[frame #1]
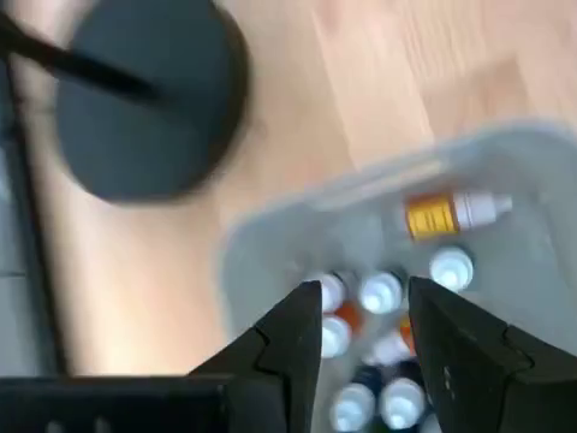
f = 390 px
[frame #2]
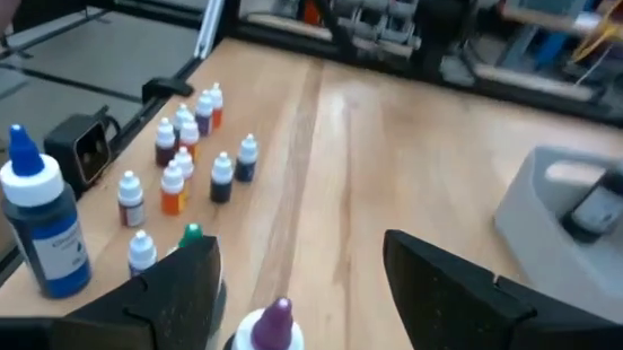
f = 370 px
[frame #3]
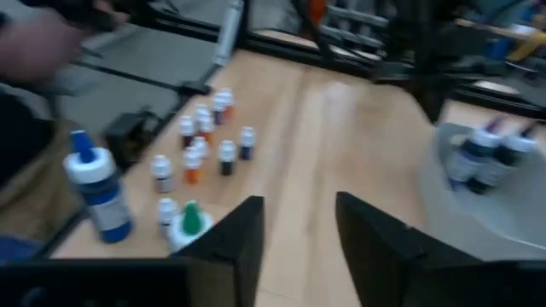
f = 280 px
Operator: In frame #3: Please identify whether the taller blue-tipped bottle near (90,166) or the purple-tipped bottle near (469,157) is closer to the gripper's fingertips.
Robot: the taller blue-tipped bottle
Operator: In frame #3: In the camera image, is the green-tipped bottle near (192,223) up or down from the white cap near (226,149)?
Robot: down
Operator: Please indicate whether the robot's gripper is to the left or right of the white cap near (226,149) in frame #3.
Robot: right
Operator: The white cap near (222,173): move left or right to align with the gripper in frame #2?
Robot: right
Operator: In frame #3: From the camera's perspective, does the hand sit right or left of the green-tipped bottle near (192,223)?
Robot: right
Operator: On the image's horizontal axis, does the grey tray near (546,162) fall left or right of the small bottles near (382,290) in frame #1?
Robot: right
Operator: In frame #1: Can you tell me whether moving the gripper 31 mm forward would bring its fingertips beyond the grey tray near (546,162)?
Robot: no
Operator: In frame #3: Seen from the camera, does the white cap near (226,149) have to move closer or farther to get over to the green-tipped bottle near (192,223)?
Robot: closer
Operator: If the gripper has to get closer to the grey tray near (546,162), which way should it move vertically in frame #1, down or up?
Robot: up
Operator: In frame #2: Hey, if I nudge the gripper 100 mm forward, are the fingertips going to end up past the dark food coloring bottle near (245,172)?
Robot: no
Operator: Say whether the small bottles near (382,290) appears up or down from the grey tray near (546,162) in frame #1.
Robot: down
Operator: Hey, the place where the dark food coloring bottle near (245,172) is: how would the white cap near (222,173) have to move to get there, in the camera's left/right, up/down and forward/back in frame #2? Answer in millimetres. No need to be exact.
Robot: right 17 mm; up 2 mm; forward 40 mm
